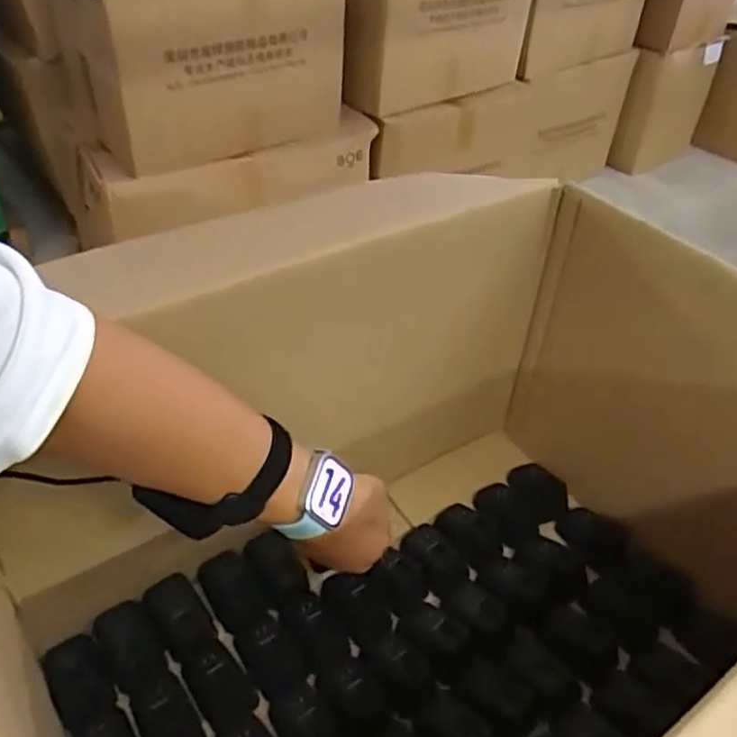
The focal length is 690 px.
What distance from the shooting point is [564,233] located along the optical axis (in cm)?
63.8

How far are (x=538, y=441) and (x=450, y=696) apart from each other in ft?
0.942

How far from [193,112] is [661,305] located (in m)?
1.009

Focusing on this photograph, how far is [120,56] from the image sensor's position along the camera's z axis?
1.203m

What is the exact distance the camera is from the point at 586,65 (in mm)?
1909

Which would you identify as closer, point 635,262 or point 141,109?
point 635,262

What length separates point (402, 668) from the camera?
593 millimetres

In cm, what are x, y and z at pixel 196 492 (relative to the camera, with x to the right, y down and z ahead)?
(-10.7, 7.7, 43.4)

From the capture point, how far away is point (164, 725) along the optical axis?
1.867ft

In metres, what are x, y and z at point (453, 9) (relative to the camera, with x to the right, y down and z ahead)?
(0.181, -0.765, 1.455)

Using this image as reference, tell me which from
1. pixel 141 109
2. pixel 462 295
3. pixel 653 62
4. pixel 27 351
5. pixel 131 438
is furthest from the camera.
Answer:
pixel 653 62

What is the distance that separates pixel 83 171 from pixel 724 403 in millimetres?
1264

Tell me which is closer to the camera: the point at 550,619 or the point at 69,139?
the point at 550,619

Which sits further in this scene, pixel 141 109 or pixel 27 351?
pixel 141 109

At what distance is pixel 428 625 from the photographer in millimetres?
624

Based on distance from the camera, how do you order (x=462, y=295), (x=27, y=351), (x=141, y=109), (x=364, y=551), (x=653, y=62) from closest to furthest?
1. (x=27, y=351)
2. (x=364, y=551)
3. (x=462, y=295)
4. (x=141, y=109)
5. (x=653, y=62)

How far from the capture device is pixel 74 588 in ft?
1.870

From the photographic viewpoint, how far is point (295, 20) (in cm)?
130.8

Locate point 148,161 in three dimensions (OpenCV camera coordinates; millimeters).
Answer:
(-429, -403, 1332)

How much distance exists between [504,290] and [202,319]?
0.321m

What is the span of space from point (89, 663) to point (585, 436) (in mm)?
512

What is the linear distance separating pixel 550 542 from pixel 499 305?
0.796ft

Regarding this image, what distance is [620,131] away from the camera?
7.571ft
